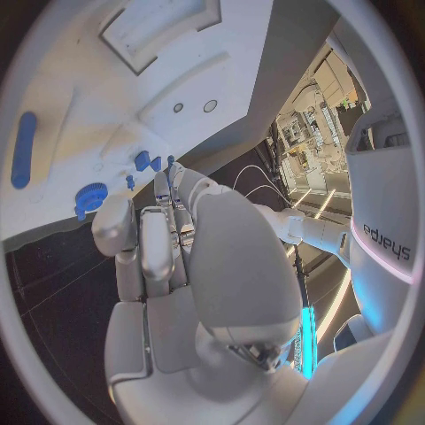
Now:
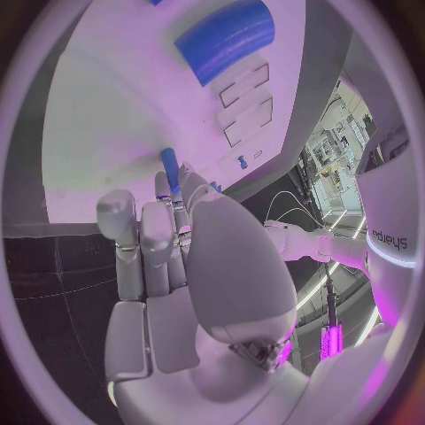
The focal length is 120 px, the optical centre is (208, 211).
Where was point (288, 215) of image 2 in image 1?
[256, 191]
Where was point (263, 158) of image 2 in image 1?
[223, 118]
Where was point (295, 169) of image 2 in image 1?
[264, 145]
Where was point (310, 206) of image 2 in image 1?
[278, 183]
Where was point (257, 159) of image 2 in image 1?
[214, 119]
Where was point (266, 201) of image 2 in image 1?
[232, 177]
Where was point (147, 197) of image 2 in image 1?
[52, 189]
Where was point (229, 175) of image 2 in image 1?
[173, 142]
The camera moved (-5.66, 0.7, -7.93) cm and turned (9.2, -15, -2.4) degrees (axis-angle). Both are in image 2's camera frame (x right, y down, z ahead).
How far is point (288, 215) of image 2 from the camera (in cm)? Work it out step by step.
Match in image 1: (256, 191)
Lens distortion: too large to triangulate
Depth by eye ≈ 66.8 cm
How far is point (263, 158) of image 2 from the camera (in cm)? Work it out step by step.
Match in image 1: (223, 118)
Lens distortion: too large to triangulate
Depth by eye ≈ 28.5 cm
